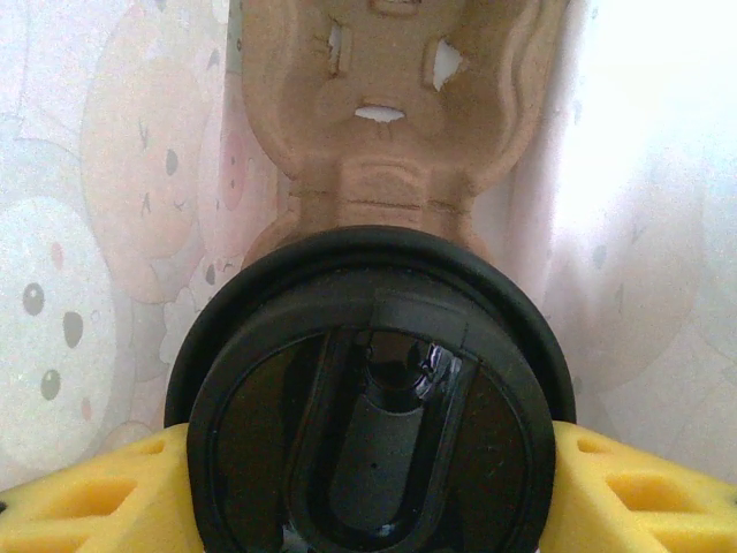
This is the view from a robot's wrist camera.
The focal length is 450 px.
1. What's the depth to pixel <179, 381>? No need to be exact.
9 cm
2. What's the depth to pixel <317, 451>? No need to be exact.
8 cm
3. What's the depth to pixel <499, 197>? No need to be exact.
18 cm
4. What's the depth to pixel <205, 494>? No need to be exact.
8 cm
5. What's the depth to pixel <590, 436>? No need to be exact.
8 cm
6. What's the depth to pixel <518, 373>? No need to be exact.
8 cm
